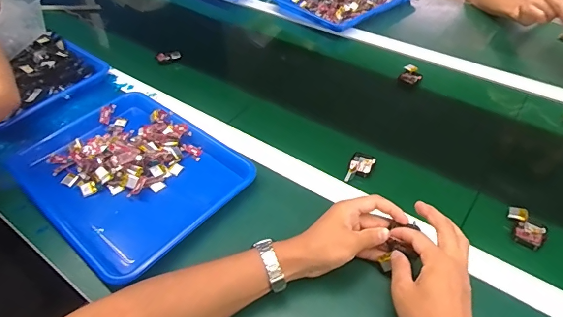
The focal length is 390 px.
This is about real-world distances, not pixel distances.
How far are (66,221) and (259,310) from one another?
0.316 m

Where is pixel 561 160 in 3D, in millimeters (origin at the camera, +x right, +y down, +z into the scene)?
(779, 5, 1099)

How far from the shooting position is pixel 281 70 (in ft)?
4.997

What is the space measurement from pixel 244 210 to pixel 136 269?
0.160 meters

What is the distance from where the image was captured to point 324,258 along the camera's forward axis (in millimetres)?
442

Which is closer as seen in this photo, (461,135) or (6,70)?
(6,70)

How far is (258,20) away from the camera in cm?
126.1

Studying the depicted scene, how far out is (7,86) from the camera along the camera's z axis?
518 millimetres

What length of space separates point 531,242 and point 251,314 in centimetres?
36.2

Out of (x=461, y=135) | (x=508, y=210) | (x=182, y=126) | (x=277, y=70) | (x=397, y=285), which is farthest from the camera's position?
(x=277, y=70)

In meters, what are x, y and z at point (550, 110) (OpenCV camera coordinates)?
(0.477, -0.086, 0.702)

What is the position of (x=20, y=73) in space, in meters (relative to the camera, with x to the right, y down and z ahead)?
(-0.488, -0.160, 0.739)

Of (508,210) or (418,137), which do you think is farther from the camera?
(418,137)

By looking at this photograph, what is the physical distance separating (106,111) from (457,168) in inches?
43.55

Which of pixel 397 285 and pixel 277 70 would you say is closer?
pixel 397 285

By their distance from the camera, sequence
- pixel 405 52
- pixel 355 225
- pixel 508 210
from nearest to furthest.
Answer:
pixel 355 225 < pixel 508 210 < pixel 405 52

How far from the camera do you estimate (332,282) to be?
0.473m

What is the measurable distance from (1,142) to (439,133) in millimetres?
1224

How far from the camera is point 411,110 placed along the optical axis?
1378 millimetres

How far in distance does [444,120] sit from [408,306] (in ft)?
3.524

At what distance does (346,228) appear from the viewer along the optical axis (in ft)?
1.454

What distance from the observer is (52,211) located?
570 mm

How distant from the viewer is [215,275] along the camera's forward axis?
42.4cm
